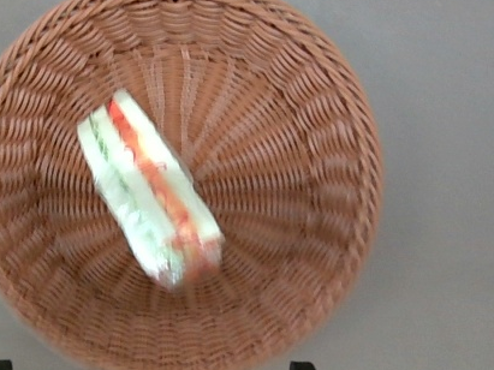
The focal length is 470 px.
> Would a ruler show the sandwich located at (150,191) as wider than 1 inch? (Y/N)
Y
> Would a ruler show the basket located at (307,129) as wider than 6.5 inches? (Y/N)
Y
> Along the viewing direction, how far away is the sandwich located at (150,191)? Tell me briefly.
About 10.8 inches.
> Can you tell how far the basket located at (307,129) is from the camera? Tell me briefly.
13.9 inches or so.
